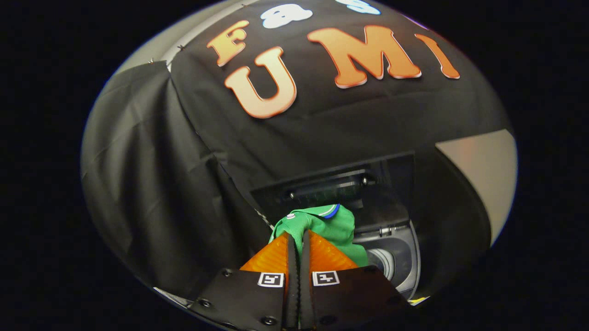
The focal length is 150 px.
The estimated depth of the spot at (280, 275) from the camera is six centimetres.
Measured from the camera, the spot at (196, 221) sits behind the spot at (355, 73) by fourteen centimetres.
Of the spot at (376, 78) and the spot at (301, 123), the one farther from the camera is the spot at (301, 123).
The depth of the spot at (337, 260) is eight centimetres.
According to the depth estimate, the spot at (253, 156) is seventy-six centimetres from the camera.
